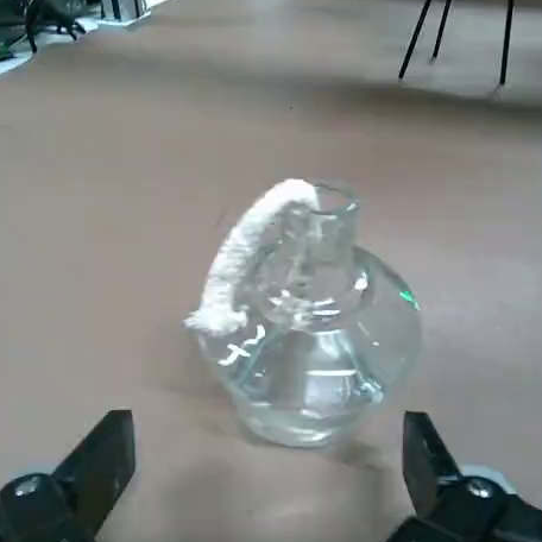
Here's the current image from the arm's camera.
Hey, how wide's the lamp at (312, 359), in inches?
Just about 2.9 inches.

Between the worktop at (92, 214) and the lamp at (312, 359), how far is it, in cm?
roughly 18.9 centimeters

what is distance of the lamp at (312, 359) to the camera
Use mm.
Maybe 160 millimeters.

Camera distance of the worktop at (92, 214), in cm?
Close to 28.1 centimeters.

